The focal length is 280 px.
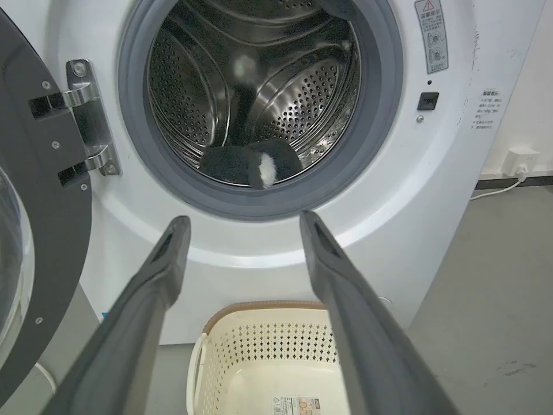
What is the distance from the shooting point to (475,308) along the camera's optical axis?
696 millimetres

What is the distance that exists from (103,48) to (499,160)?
1.265 metres

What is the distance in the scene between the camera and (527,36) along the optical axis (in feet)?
1.049

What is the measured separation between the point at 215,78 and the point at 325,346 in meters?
0.622

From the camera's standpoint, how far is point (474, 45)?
1.056ft

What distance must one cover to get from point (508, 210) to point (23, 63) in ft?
4.268

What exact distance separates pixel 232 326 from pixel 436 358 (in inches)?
16.24

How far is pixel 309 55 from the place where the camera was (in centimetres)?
65.4

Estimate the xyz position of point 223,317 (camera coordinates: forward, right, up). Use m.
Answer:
(0.474, -0.091, -0.188)

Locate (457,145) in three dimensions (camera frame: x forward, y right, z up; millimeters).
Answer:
(382, 230, 80)

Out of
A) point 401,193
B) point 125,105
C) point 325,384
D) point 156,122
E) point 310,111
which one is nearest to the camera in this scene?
point 125,105

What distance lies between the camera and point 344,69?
0.678 metres

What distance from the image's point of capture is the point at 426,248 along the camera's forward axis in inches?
18.90

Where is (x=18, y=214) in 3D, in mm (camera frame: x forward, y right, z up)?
(223, -232, -7)

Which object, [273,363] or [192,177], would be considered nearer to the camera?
[192,177]

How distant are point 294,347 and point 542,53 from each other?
111.4 cm

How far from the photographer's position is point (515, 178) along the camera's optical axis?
1.101 m

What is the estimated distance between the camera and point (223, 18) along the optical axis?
1.902 ft

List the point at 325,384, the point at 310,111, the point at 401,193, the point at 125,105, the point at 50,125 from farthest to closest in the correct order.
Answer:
the point at 310,111 → the point at 325,384 → the point at 401,193 → the point at 125,105 → the point at 50,125

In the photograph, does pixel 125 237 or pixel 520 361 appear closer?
pixel 125 237

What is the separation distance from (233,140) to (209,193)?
34.9cm

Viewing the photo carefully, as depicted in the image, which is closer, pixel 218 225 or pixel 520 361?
pixel 218 225

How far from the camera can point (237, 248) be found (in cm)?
45.1
